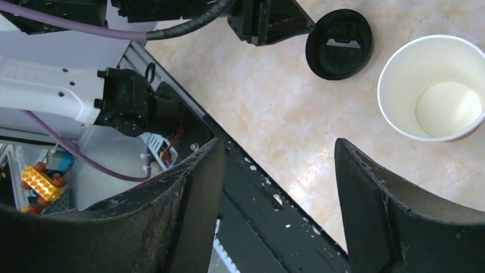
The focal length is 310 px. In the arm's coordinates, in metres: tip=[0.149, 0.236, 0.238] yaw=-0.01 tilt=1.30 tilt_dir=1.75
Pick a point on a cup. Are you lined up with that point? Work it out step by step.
Cup: at (438, 78)
Where the gripper would land, going straight down: (404, 188)
Error right in the picture ≈ 0.053 m
Error up in the picture ≈ 0.106 m
Picture right, in the arm's axes = (cos(yaw), sin(yaw)) = (cos(-0.01), sin(-0.01)) = (1.000, -0.010)
Picture up, in the arm's axes = (-sin(yaw), cos(yaw)) = (0.010, 1.000)
Move = error right × picture right + error up × picture up = 0.053 × (1.000, -0.010) + 0.106 × (0.010, 1.000) = (0.054, 0.105) m
Target = tip + move = (0.149, 0.236) + (0.054, 0.105) = (0.203, 0.341) m
Distance to move = √(0.054² + 0.105²) = 0.118 m
Lined up (within 0.02 m)? 0.118 ≥ 0.02, so no
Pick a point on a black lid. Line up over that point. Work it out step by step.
Black lid: at (340, 41)
Where the gripper would land, going straight down: (404, 188)
Error right in the picture ≈ -0.051 m
Error up in the picture ≈ 0.185 m
Picture right, in the arm's axes = (cos(yaw), sin(yaw)) = (cos(-0.01), sin(-0.01)) = (1.000, -0.010)
Picture up, in the arm's axes = (-sin(yaw), cos(yaw)) = (0.010, 1.000)
Move = error right × picture right + error up × picture up = -0.051 × (1.000, -0.010) + 0.185 × (0.010, 1.000) = (-0.049, 0.186) m
Target = tip + move = (0.149, 0.236) + (-0.049, 0.186) = (0.100, 0.422) m
Distance to move = √((-0.049)² + 0.186²) = 0.192 m
Lined up to begin with (within 0.02 m)? 0.192 ≥ 0.02, so no
